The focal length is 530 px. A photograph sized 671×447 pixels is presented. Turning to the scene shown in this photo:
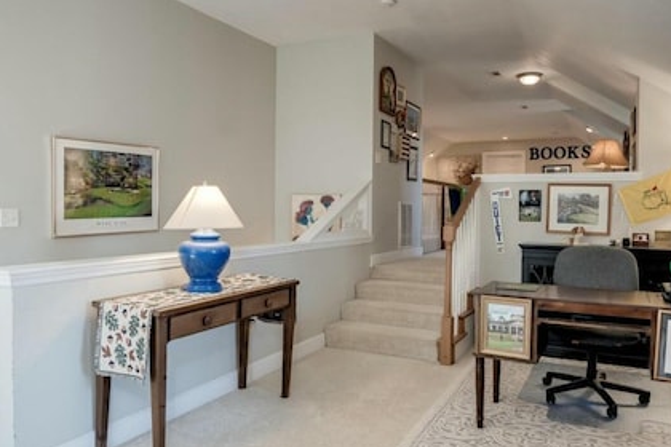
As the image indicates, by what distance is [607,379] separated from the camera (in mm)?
3848

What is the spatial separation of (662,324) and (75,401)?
9.63ft

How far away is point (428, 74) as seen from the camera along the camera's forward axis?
283 inches

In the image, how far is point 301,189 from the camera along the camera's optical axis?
5.88 metres

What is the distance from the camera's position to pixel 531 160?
12.5m

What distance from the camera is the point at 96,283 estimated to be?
8.90 ft

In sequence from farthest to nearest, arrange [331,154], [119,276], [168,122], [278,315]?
[331,154], [168,122], [278,315], [119,276]

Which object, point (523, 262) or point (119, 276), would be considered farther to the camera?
point (523, 262)

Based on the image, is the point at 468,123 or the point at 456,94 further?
the point at 468,123

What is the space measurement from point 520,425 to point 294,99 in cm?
412

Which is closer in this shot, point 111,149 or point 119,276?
point 119,276

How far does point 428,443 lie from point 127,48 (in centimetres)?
364

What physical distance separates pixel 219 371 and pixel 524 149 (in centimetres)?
1085

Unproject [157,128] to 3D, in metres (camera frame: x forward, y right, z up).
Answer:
(4.52, -1.50, 0.81)

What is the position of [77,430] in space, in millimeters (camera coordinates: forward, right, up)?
(2664, -1257, -1009)

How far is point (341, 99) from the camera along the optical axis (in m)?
5.63

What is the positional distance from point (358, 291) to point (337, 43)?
264 centimetres

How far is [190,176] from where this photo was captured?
4.90 meters

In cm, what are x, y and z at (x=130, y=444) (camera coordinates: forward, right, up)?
(288, -108, -117)

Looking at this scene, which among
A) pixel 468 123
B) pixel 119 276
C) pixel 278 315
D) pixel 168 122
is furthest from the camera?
pixel 468 123

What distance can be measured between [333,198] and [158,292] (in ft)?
9.90

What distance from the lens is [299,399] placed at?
3524 mm

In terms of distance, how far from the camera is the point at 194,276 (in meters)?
2.94
